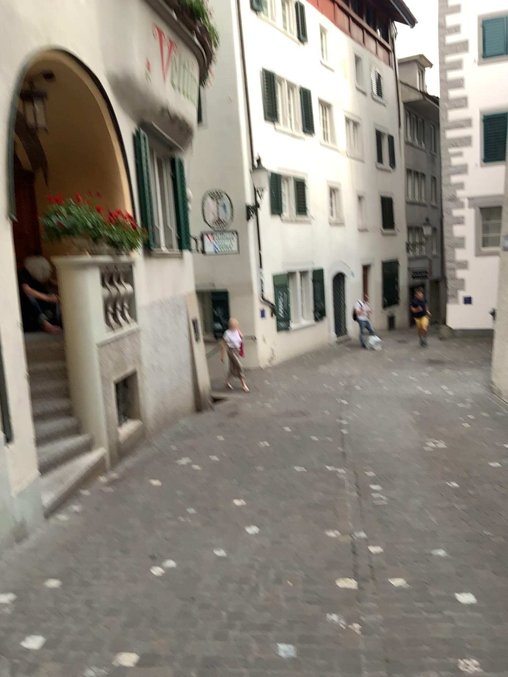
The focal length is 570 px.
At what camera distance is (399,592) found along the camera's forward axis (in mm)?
3201

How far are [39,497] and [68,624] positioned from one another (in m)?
1.82

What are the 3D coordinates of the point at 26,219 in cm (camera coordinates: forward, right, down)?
(483, -195, -100)

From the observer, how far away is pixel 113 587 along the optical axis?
3.33 metres

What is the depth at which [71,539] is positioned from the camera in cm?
408

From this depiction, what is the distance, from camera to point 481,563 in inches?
137

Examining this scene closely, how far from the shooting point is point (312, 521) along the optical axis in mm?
4371

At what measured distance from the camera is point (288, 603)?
3.13 metres

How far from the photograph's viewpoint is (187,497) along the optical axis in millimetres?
4996

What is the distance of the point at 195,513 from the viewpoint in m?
4.60

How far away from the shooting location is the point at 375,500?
4738mm

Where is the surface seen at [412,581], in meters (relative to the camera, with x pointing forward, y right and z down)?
(3.31, 0.92, 1.44)

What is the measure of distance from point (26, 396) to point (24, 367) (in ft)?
0.76

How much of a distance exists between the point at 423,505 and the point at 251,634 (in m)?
2.21

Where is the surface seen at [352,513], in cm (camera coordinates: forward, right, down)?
(449, 77, 140)

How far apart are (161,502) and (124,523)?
1.71 feet

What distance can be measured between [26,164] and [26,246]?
69 cm
